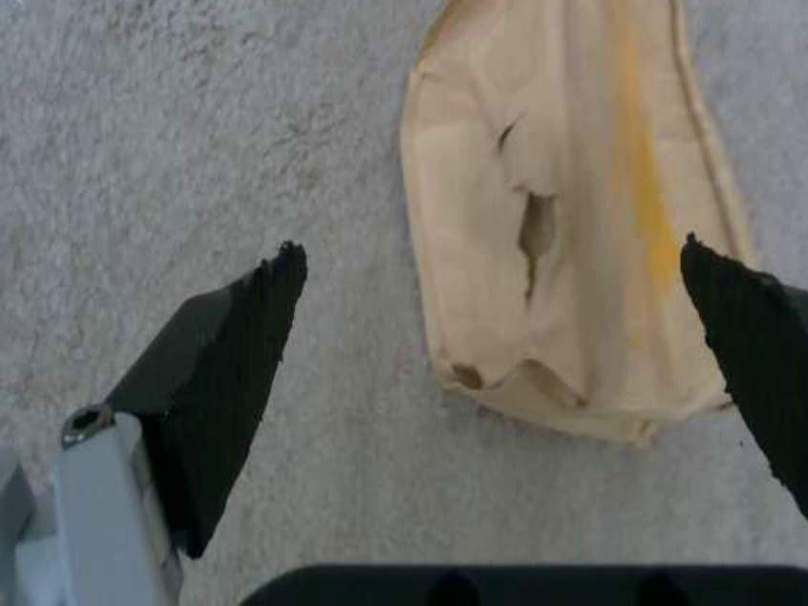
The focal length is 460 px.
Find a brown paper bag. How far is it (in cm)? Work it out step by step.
Position in the image: (564, 160)
Edge pixels: (408, 204), (724, 156)
Span in the image = sqrt((724 - 408)^2 + (204 - 156)^2) = 320 px
Actual span ≈ 12.3 cm
Distance = focal length * actual span / span in the image = 460 * 12.3 / 320 = 17.7 cm
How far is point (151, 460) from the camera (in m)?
0.072
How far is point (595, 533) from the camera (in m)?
0.201
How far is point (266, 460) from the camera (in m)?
0.187
